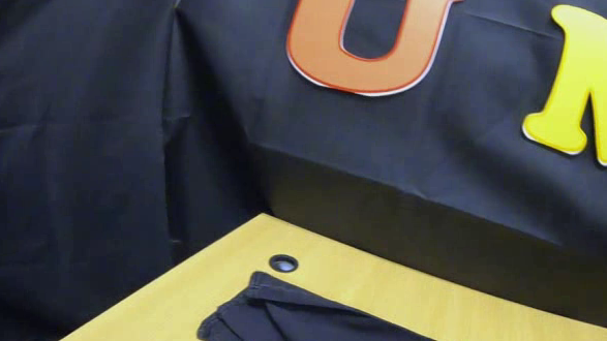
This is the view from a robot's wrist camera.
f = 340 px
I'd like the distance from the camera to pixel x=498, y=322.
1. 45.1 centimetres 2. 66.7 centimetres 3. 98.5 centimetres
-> 1. 45.1 centimetres
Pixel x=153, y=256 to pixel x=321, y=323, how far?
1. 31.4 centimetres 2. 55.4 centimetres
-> 2. 55.4 centimetres
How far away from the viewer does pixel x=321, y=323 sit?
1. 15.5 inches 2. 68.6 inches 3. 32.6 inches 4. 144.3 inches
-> 1. 15.5 inches
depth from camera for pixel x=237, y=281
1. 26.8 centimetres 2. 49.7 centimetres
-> 2. 49.7 centimetres
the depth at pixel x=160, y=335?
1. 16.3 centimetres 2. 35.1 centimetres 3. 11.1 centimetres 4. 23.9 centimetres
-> 2. 35.1 centimetres
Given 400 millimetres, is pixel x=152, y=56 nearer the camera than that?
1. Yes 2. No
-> 2. No
